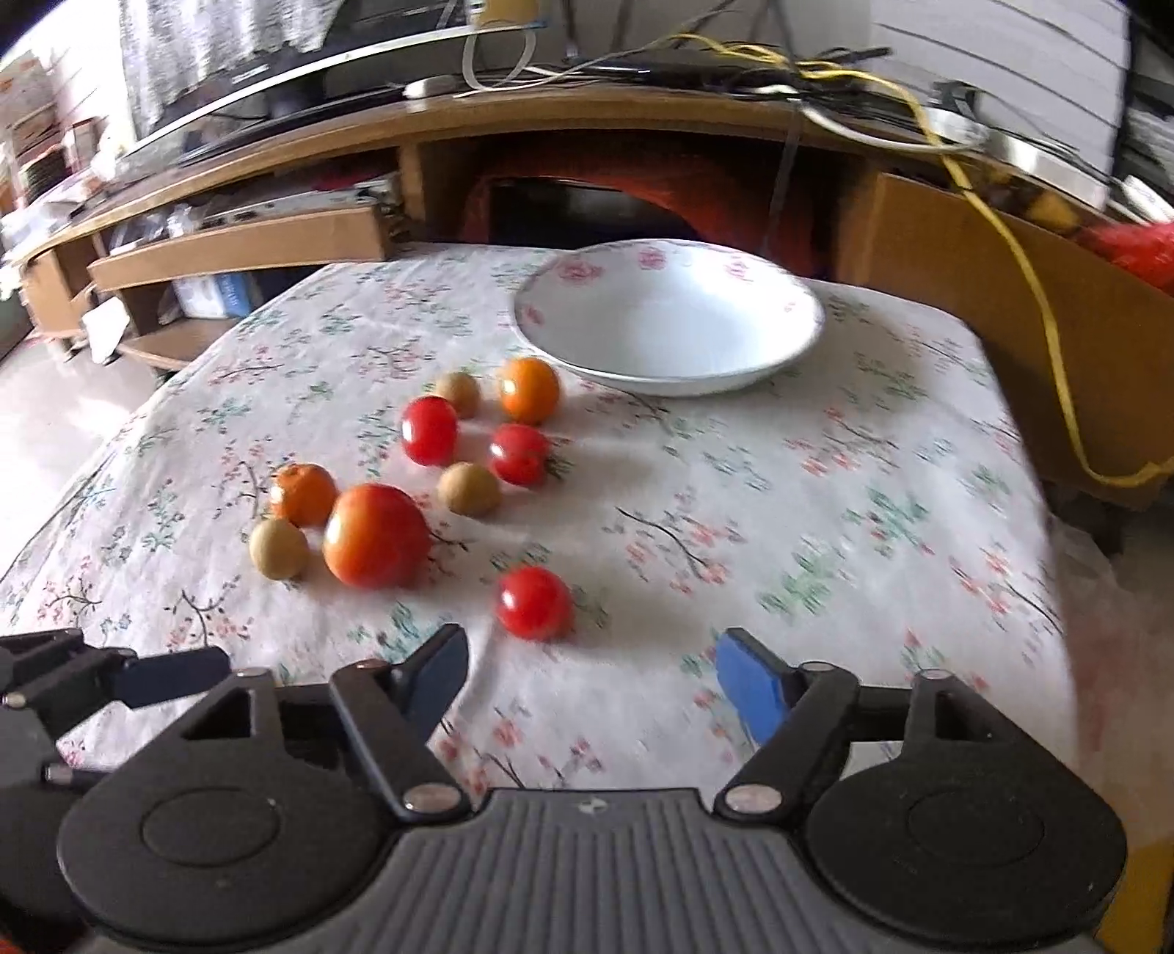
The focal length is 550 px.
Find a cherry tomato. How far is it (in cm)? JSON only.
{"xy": [534, 602], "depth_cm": 18.5}
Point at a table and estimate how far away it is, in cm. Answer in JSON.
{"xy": [918, 514], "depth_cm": 21.9}
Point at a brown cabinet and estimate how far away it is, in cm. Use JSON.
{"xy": [1023, 297], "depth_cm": 30.5}
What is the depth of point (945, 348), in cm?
30.7
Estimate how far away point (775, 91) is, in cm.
34.8
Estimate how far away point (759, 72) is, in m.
0.34
